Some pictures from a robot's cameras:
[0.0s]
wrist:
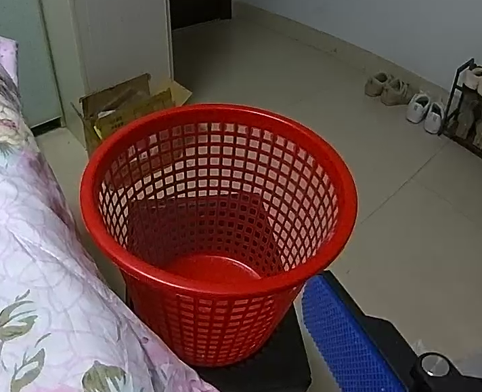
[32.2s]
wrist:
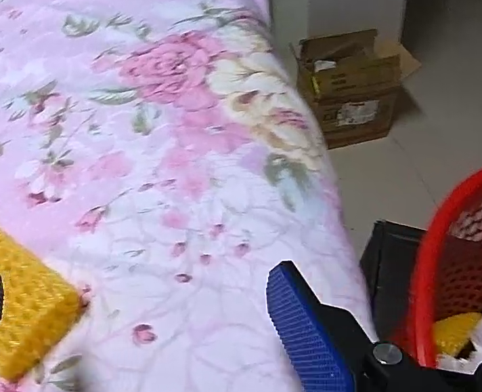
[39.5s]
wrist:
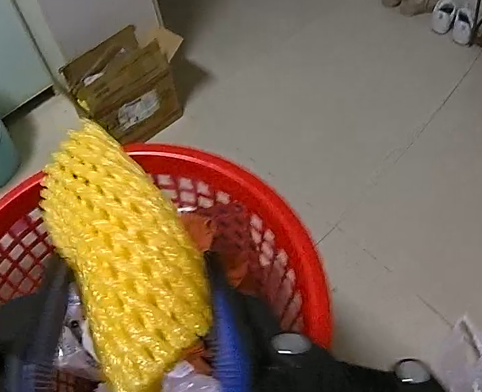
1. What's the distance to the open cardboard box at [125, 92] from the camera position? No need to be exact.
1.0 m
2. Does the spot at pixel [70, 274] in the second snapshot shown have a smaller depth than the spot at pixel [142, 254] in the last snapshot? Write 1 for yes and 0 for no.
0
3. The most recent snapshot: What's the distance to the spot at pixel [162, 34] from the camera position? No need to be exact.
1.1 m
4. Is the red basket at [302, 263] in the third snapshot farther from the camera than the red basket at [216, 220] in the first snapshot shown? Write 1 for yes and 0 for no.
0
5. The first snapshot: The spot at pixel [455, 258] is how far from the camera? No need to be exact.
1.1 m
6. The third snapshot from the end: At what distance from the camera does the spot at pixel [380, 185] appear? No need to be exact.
1.4 m
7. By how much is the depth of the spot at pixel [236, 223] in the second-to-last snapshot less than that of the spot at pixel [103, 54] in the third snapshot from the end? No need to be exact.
1.0 m
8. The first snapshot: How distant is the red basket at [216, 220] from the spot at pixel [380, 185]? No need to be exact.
1.0 m
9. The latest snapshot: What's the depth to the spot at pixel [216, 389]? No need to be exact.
0.2 m
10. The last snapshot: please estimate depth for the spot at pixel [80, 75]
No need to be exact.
1.0 m
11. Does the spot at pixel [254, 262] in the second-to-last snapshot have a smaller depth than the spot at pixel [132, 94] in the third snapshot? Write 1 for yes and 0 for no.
1
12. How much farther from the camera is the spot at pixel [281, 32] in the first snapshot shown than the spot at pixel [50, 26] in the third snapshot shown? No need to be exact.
1.4 m
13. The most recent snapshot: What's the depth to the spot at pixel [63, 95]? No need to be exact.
1.3 m
